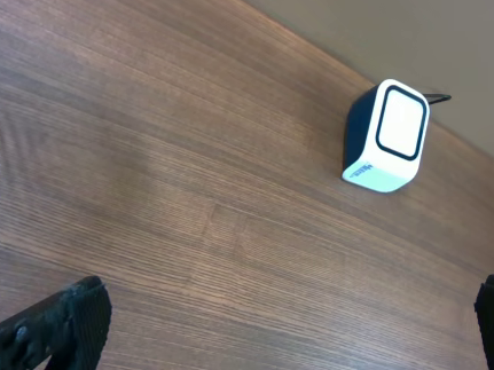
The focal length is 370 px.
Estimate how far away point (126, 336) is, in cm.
30.7
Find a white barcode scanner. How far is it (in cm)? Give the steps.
Pixel: (390, 112)
Edges: (364, 185), (407, 87)
Apparent span = √((407 - 364)² + (185 - 87)²) = 107 px
Physical span ≈ 13.7 cm
Distance = focal length × physical span / apparent span = 370 × 13.7 / 107 = 47.4 cm
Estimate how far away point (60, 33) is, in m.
0.364
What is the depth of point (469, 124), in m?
0.633
